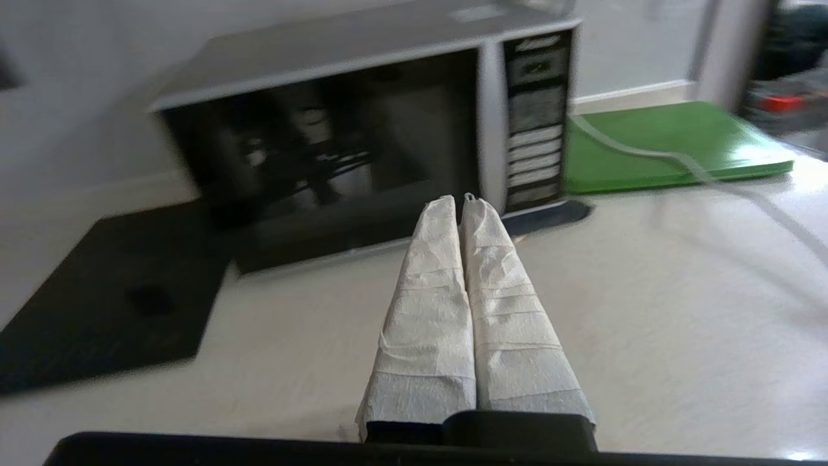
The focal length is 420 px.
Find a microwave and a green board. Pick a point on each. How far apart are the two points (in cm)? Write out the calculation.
Microwave: at (343, 117), depth ≈ 48.5 cm
Green board: at (691, 128), depth ≈ 73.3 cm
Difference across the image ≈ 58.0 cm
Depth difference = 73.3 - 48.5 = 24.8 cm
Distance = √(difference across the image² + depth difference²) = √(58.0² + 24.8²) = 63.1 cm
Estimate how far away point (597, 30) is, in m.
0.816
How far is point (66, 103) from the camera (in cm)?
77.8
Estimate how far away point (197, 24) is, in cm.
74.4
